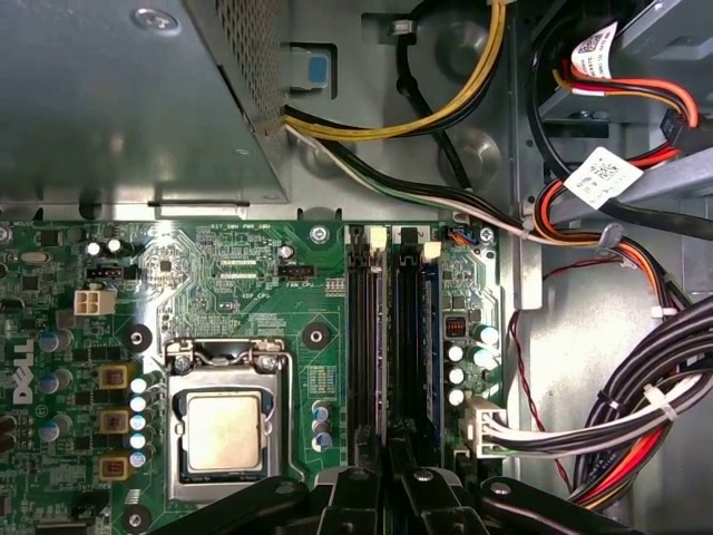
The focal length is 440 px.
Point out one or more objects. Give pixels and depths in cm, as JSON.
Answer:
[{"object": "green motherboard", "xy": [223, 268], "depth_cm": 18.8}, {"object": "metal power supply", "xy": [124, 100], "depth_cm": 8.8}, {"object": "processor", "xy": [223, 429], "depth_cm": 18.0}]

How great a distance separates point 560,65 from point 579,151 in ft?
0.190

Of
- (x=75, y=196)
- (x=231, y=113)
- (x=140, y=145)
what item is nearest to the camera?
(x=231, y=113)

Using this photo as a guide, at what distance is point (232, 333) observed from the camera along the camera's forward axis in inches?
7.36

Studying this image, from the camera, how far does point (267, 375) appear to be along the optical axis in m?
0.183

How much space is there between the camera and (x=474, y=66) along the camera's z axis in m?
0.209

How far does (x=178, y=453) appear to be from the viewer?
0.587ft

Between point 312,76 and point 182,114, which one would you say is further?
point 312,76

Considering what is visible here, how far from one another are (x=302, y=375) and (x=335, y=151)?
0.311ft

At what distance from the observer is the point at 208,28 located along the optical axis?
0.221 ft

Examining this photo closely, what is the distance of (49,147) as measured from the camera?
0.117 metres

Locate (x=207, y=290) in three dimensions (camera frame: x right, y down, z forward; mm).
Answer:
(-63, 7, 187)

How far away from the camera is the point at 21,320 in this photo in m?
0.182

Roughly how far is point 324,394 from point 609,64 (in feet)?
0.519

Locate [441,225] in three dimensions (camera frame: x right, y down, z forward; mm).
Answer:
(37, -21, 191)

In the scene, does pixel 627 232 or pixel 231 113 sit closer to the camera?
pixel 231 113

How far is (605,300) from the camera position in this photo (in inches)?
8.37

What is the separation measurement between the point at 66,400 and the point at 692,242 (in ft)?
0.817
